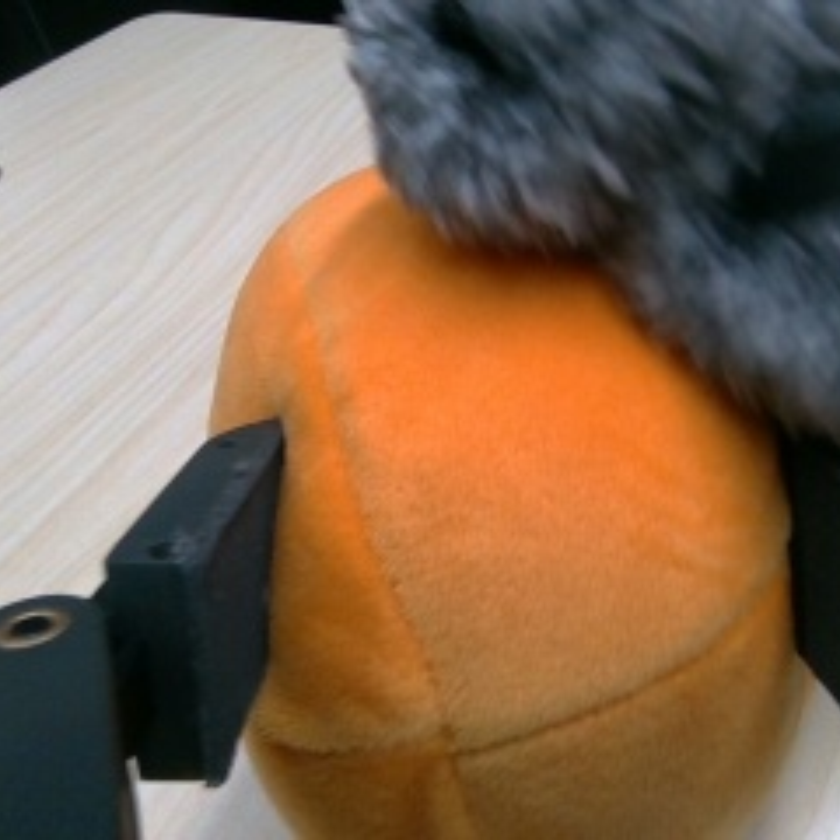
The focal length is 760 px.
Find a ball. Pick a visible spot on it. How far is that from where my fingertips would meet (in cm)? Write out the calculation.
Where the fingertips would meet: pixel (523, 470), depth ≈ 11.4 cm
Ball: pixel (505, 491), depth ≈ 7.6 cm
Forward = object depth − fingertip depth = 7.6 − 11.4 = -3.8 cm
Right of the fingertips ≈ -0.5 cm
Down from the fingertips ≈ 0.0 cm
Total distance = √(forward² + right² + down²) = √((-3.8)² + (-0.5)² + 0.0²) = 3.8 cm
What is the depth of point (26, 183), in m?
0.397
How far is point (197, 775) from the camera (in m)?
0.071
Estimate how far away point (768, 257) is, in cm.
8.1
